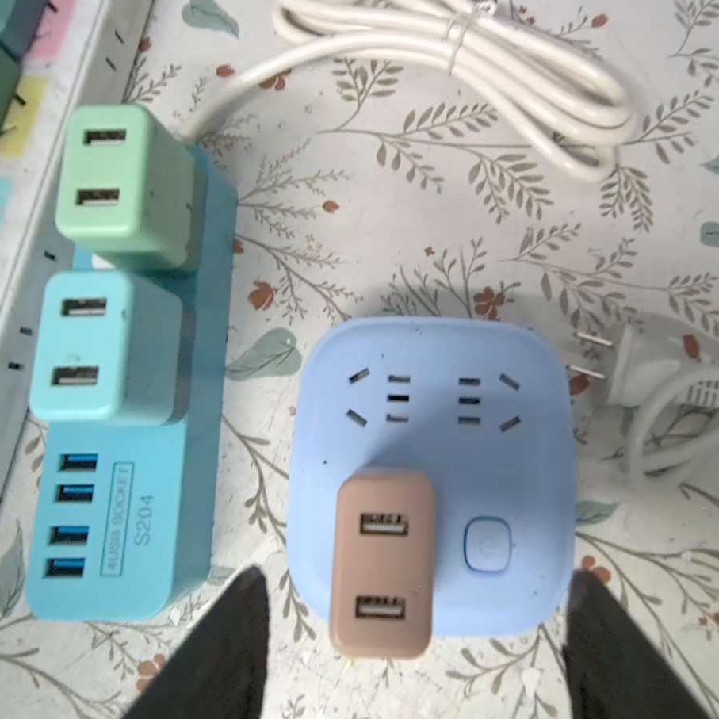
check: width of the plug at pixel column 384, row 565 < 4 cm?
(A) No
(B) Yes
(B) Yes
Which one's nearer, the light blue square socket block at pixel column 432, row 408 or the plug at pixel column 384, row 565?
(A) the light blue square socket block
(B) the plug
(B) the plug
